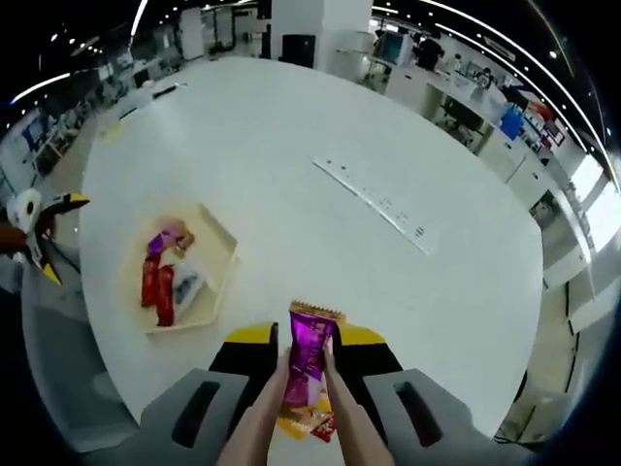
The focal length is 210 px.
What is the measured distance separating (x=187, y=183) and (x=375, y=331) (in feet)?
1.44

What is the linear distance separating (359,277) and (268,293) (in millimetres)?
135

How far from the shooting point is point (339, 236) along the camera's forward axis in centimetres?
33.0

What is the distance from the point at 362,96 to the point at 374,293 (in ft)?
2.50

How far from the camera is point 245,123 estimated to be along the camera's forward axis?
49.3 cm

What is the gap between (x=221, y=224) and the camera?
0.28 m

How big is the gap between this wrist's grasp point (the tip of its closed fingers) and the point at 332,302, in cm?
15.3

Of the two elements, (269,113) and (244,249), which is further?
(269,113)

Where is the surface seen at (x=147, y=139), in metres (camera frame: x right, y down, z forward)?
(-0.524, -0.311, 0.464)

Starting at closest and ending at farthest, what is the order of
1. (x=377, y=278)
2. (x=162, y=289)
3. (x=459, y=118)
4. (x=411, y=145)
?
(x=162, y=289) → (x=377, y=278) → (x=411, y=145) → (x=459, y=118)

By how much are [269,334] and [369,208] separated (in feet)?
1.05

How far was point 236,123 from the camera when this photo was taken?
1.619 feet

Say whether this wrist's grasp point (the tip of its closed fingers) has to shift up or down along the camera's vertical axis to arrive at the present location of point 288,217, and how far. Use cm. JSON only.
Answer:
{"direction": "up", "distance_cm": 8.3}

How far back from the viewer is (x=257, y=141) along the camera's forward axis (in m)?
0.45

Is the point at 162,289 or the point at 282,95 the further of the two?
the point at 282,95

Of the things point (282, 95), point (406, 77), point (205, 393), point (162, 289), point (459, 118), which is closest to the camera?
point (205, 393)

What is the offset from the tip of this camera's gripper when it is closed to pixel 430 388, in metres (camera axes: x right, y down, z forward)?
(0.030, -0.004, -0.083)

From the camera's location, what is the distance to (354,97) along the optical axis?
0.66m

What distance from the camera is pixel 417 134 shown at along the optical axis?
55.2 cm

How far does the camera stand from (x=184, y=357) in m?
0.21

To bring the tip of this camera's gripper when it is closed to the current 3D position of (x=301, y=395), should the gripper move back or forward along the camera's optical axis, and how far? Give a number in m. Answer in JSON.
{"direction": "back", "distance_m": 0.024}

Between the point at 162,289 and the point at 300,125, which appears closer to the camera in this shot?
the point at 162,289

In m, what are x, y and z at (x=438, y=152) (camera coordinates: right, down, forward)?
(0.405, -0.254, 0.510)

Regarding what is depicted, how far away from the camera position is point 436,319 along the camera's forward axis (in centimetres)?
26.3

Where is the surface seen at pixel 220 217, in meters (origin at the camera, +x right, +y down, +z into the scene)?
(-0.149, -0.029, 0.331)

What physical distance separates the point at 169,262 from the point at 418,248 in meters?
0.42

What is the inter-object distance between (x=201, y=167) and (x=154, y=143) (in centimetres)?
26.7
